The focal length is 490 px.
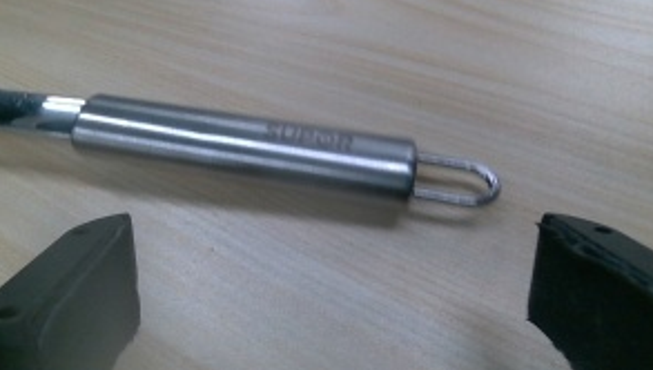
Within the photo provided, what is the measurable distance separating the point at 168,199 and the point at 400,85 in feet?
0.276

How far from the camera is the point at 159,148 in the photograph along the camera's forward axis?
0.145 m

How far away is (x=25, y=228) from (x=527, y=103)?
16.2 cm

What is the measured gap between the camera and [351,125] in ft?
0.516

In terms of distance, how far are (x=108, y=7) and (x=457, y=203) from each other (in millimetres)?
161

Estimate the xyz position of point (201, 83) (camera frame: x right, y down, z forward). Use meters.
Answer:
(-0.045, -0.036, 0.171)

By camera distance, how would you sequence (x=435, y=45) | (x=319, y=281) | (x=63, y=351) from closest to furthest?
(x=63, y=351)
(x=319, y=281)
(x=435, y=45)

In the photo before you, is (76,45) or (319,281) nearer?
(319,281)

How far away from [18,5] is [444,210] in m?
0.198

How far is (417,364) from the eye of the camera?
0.118 meters

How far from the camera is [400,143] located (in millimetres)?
140

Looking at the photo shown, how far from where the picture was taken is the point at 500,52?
0.557 feet

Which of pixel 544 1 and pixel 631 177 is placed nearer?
pixel 631 177

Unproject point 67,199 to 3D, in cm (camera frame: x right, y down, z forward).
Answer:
(-8.3, 0.5, 14.9)

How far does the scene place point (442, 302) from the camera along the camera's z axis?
0.126 metres

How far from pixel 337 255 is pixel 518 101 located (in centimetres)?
7.7

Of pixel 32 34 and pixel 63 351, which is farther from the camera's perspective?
pixel 32 34

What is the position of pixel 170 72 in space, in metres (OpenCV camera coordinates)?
(-0.057, -0.041, 0.176)

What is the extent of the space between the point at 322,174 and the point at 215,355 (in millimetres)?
57

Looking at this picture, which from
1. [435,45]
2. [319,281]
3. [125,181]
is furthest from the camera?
[435,45]

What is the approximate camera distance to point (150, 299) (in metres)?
0.130

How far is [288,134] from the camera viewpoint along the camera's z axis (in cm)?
14.2

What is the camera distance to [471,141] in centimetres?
15.2
